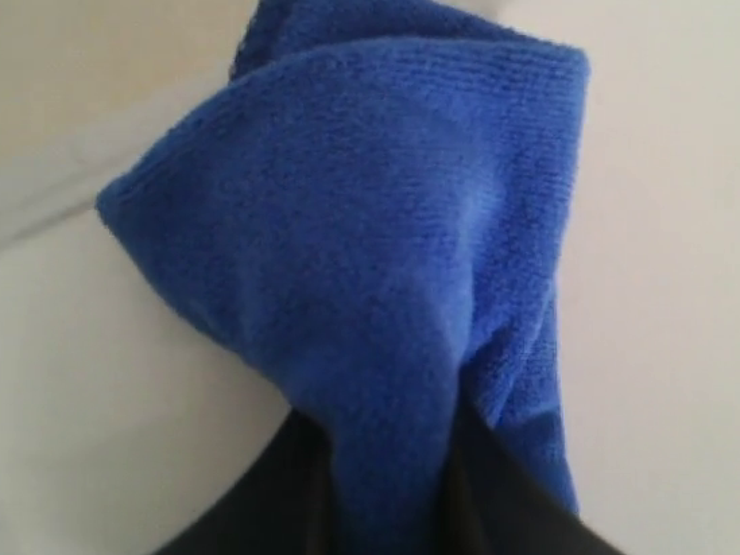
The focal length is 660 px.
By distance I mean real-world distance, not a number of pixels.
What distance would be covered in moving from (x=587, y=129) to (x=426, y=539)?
0.097m

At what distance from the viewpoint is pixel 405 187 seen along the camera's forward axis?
0.096m

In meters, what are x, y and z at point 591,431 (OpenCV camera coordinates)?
(0.047, 0.033, 0.142)

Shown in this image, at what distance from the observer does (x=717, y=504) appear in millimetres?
145

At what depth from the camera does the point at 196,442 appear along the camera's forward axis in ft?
0.431

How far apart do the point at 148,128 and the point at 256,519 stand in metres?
0.088

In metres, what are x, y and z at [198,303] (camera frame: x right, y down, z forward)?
(-0.027, 0.004, 0.107)

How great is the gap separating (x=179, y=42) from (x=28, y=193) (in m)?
0.042

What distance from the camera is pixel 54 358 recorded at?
128mm

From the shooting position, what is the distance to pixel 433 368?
0.283ft

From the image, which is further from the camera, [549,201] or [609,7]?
[609,7]

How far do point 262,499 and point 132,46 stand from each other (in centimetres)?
9.6

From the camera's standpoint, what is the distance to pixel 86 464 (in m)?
0.128

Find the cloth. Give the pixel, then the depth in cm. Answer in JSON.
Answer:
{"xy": [390, 248], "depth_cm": 9.3}

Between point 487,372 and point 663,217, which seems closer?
point 487,372

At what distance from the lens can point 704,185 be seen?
0.146 m

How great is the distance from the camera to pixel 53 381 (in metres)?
0.127
